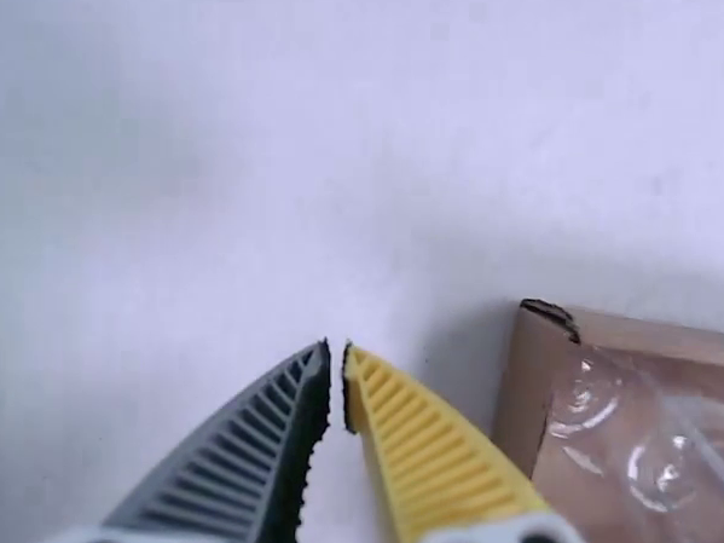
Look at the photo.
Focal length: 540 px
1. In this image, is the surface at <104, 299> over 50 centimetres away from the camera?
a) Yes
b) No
b
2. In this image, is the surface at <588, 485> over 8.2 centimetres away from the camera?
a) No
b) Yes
b
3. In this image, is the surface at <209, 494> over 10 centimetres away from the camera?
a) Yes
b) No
b
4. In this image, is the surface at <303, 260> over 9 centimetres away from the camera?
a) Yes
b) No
a
